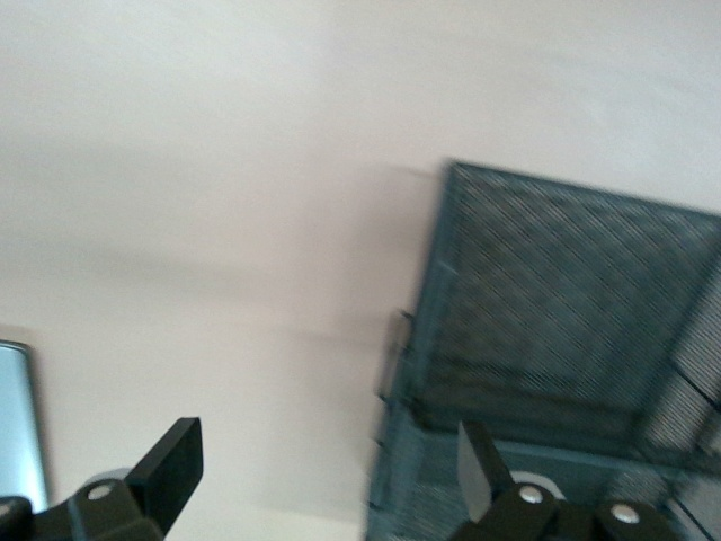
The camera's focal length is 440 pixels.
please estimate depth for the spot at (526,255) 14.3 inches.
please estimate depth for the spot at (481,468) 4.7 inches.
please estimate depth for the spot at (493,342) 15.3 inches.
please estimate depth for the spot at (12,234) 14.9 inches.
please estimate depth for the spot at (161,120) 13.5 inches.
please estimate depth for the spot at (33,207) 14.6 inches.
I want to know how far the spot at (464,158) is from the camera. 13.5 inches.
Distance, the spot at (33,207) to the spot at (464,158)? 14.4 inches.
